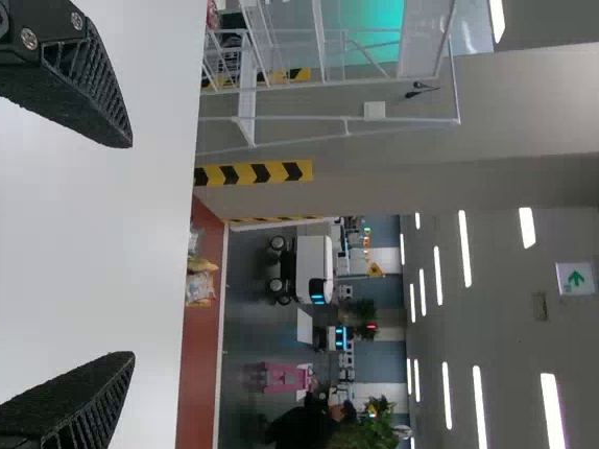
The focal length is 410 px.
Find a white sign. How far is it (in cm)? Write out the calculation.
Position in the image: (576, 277)
Edge pixels: (576, 262), (577, 294)
Span in pixels = √((577 - 576)² + (294 - 262)²) = 32 px
Real span ≈ 22.6 cm
Depth = focal length × real span / span in pixels = 410 × 22.6 / 32 = 289.6 cm
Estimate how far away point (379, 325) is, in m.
9.374
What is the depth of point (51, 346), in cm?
34.4
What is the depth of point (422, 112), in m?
2.311
